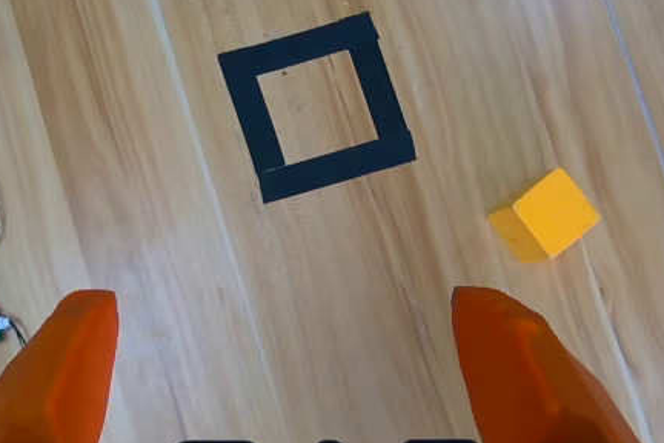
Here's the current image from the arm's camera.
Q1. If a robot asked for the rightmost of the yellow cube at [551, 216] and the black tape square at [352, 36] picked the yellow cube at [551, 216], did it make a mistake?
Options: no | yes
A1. no

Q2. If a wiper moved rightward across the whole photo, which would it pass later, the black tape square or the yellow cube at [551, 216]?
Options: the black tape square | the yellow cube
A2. the yellow cube

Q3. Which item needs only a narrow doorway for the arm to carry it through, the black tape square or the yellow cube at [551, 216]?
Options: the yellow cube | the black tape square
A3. the yellow cube

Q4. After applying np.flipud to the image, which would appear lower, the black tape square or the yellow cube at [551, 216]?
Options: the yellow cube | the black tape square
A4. the black tape square

